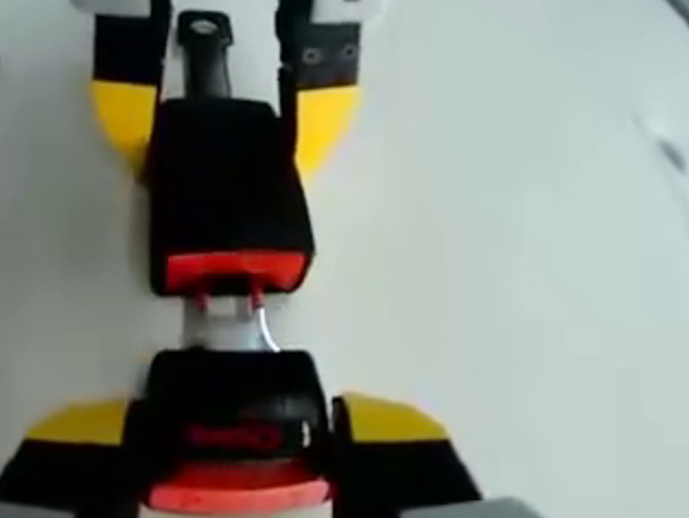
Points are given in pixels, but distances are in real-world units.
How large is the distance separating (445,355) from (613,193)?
0.182 m

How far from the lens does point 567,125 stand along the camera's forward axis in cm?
28.2

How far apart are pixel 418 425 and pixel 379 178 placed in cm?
12.5

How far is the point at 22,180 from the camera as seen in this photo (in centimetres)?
14.5

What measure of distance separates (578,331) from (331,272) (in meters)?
0.126

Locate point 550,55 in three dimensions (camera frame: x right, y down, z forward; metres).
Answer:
(0.180, -0.154, 0.330)

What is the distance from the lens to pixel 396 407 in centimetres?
10.7

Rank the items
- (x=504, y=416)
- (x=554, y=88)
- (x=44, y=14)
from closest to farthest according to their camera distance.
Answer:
(x=504, y=416), (x=44, y=14), (x=554, y=88)

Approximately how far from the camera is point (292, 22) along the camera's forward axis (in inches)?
4.76

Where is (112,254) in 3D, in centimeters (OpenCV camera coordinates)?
(-8.0, 0.0, 14.7)

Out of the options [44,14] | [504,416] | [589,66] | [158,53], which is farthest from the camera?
[589,66]

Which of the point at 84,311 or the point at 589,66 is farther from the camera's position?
the point at 589,66

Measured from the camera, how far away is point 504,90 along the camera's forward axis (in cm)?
27.4

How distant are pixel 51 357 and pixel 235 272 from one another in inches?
2.62

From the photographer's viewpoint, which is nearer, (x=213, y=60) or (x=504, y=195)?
(x=213, y=60)

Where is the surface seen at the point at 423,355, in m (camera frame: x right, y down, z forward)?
(0.030, 0.036, 0.169)

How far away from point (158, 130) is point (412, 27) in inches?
8.09

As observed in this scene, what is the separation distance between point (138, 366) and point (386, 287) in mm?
94

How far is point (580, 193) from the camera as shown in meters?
0.250

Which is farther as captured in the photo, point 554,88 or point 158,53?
point 554,88

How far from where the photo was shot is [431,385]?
165mm

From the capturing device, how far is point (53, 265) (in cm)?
13.7

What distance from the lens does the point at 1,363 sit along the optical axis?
4.55 inches
